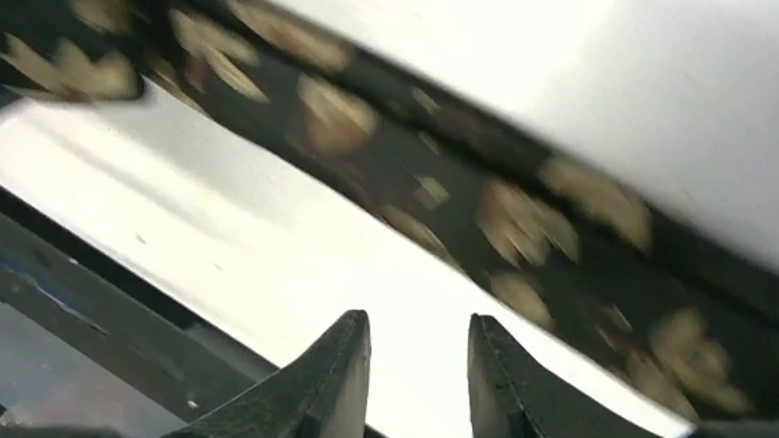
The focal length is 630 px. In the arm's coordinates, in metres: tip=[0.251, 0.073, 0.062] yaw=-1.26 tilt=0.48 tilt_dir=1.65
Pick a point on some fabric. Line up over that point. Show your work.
Fabric: pixel (736, 346)
Spot straight below the gripper: (471, 241)
Gap right in the picture ≈ 0.074 m
Gap up in the picture ≈ -0.016 m
Picture right, in the arm's axes = (cos(yaw), sin(yaw)) = (cos(-1.26), sin(-1.26)) = (0.306, -0.952)
Picture up, in the arm's axes = (-sin(yaw), cos(yaw)) = (0.952, 0.306)
Move = gap right × picture right + gap up × picture up = 0.074 × (0.306, -0.952) + (-0.016) × (0.952, 0.306) = (0.007, -0.075) m
New position = tip + move = (0.251, 0.073) + (0.007, -0.075) = (0.258, -0.002) m
Distance to move = √(0.007² + (-0.075)²) = 0.075 m
Lined up before the move (within 0.02 m)? 0.075 ≥ 0.02, so no
